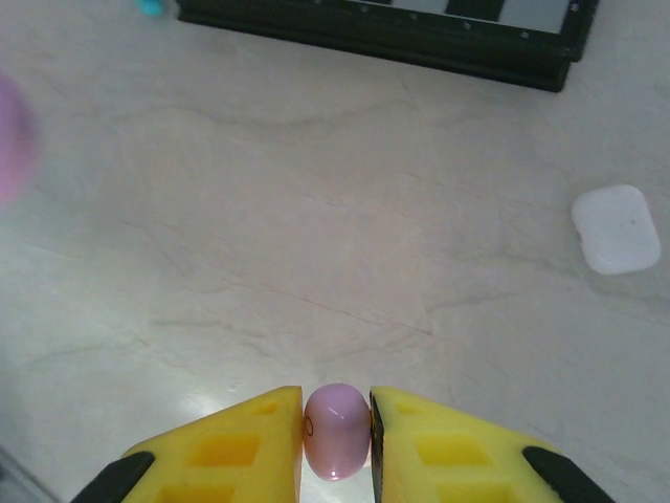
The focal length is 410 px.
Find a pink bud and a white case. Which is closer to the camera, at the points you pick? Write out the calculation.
Pink bud: pixel (337, 424), depth ~ 8.5 cm
White case: pixel (618, 230), depth ~ 27.0 cm
Depths: 8.5 < 27.0
Answer: pink bud
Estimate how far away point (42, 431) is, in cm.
36.1
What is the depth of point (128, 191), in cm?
38.2
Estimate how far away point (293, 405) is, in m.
0.08
